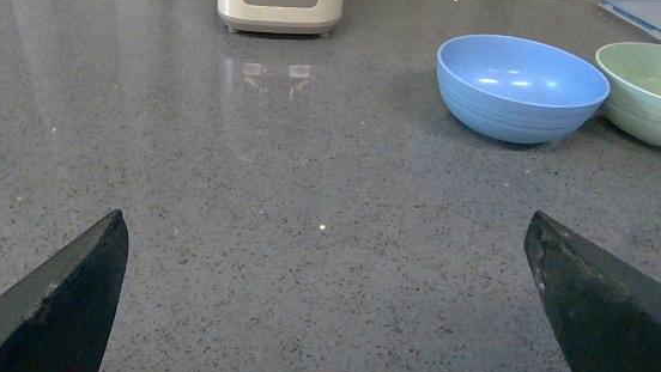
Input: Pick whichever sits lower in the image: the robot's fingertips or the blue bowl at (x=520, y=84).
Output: The robot's fingertips
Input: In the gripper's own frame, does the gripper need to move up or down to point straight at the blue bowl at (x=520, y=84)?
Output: Down
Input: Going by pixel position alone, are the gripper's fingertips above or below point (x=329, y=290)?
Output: Above
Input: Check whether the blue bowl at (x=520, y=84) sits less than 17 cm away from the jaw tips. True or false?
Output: False
